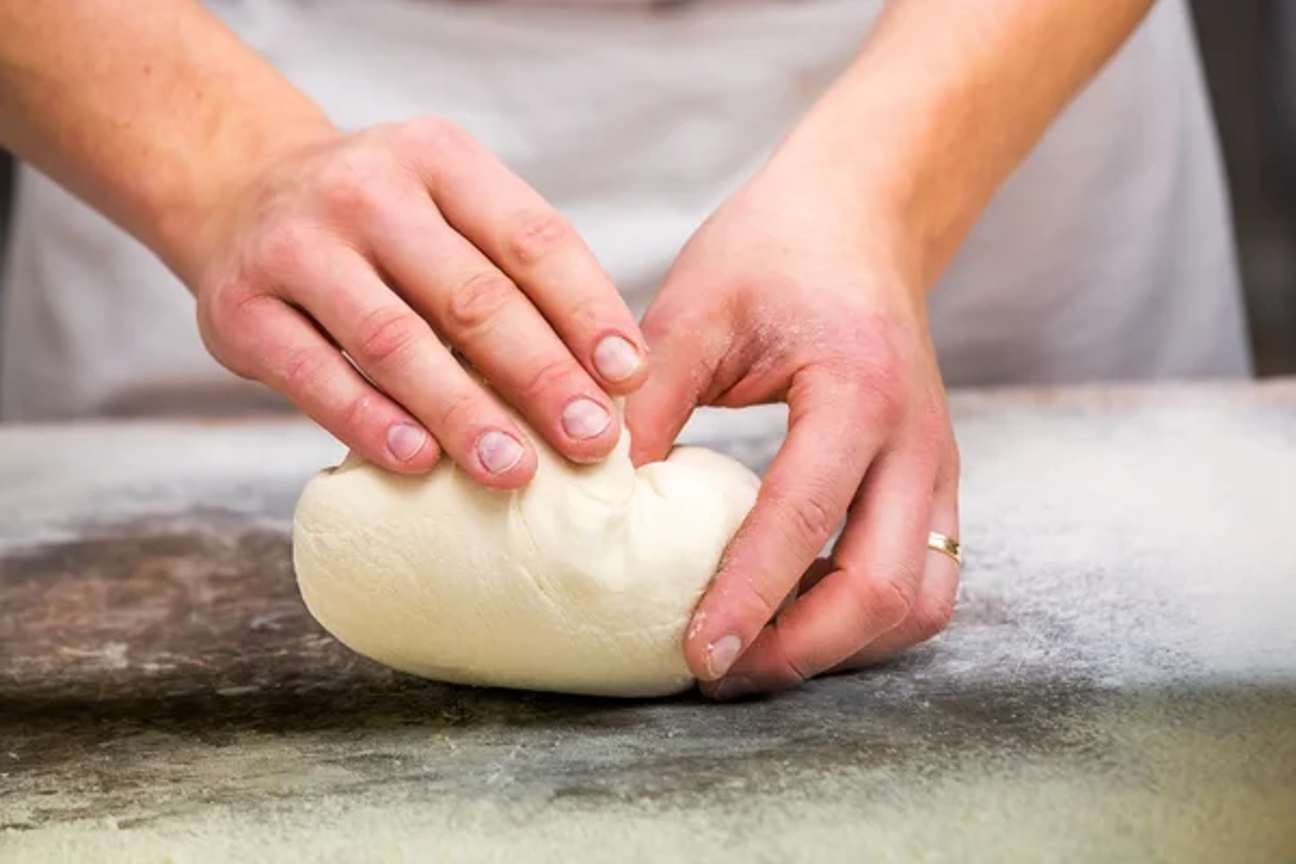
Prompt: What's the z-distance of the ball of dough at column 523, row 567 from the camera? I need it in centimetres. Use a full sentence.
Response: From where the picture was taken, the ball of dough at column 523, row 567 is about 70 centimetres away.

